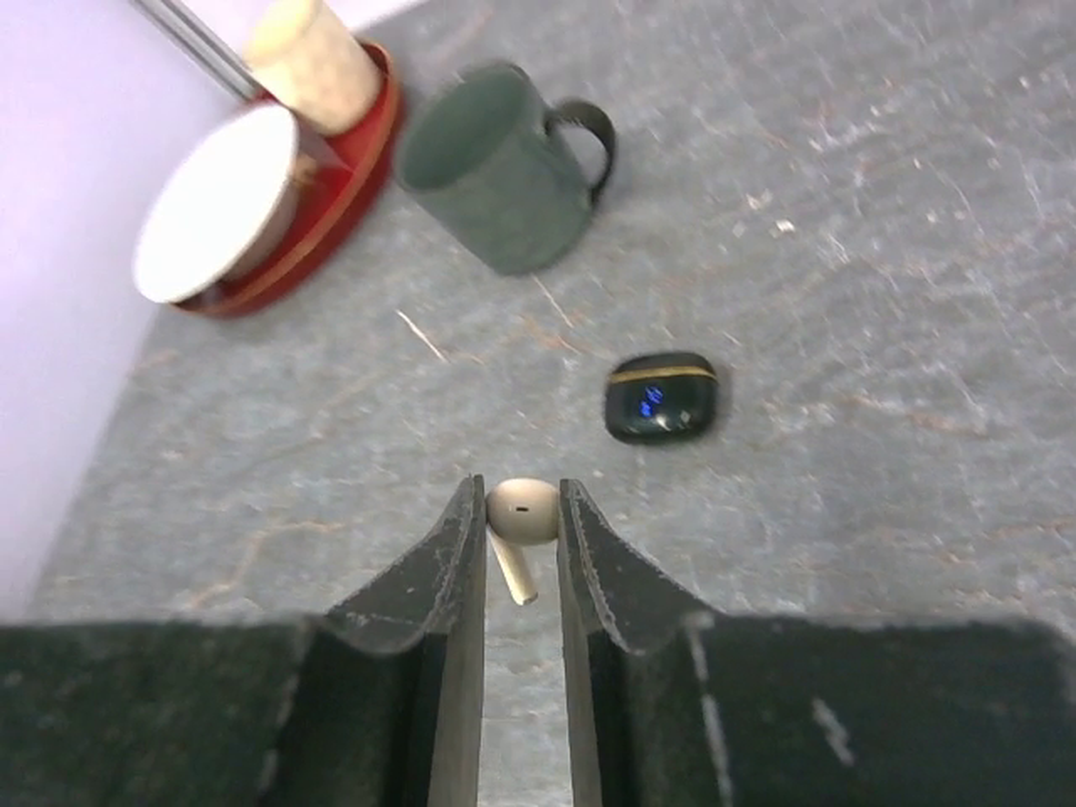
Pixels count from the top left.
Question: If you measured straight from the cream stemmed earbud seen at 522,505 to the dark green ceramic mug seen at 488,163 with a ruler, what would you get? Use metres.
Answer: 0.230

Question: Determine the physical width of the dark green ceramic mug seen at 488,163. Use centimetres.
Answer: 11.6

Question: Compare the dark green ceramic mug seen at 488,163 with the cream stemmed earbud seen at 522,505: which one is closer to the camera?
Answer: cream stemmed earbud

